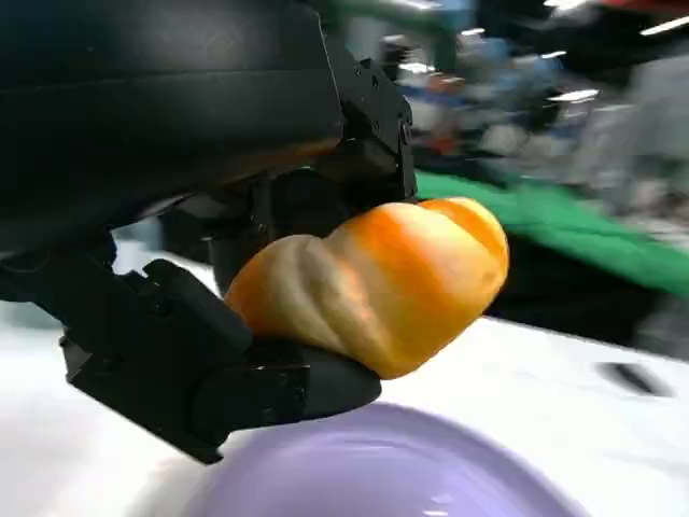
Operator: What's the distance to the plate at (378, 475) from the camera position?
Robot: 24.0 cm.
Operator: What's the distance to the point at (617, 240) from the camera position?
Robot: 72.3 cm.
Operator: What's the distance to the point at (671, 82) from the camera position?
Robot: 108.1 cm.
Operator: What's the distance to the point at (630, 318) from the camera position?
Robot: 73.6 cm.
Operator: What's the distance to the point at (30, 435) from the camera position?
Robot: 21.7 cm.
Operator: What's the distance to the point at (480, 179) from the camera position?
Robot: 96.9 cm.
